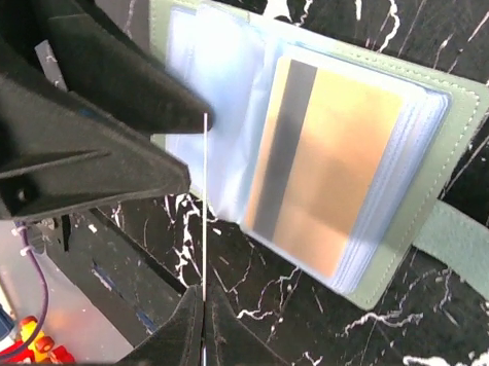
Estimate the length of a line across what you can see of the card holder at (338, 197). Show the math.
Real size ≈ 10.1 cm
Opposite edges: (225, 219), (327, 38)
Size in pixels = √((327 - 225)² + (219 - 38)²) = 208 px
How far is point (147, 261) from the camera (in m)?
0.330
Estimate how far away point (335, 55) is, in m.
0.152
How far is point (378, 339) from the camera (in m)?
0.196
